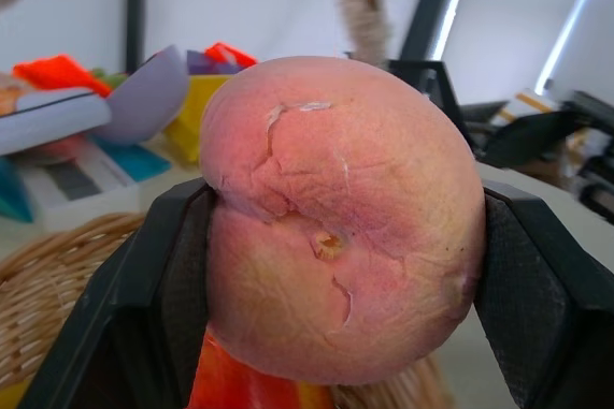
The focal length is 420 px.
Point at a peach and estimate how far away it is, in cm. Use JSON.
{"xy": [347, 223], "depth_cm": 7.4}
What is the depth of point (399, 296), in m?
0.076
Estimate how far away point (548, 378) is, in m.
0.063
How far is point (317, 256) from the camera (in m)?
0.077
